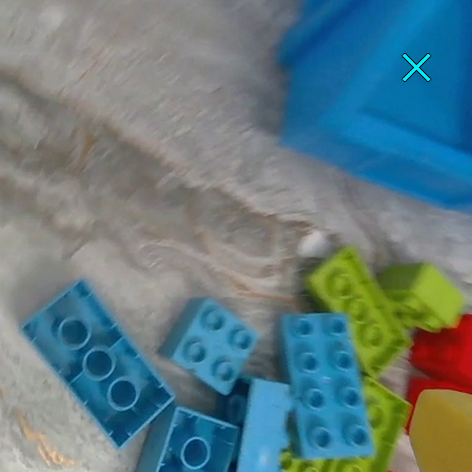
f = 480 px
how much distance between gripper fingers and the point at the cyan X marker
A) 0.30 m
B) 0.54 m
A
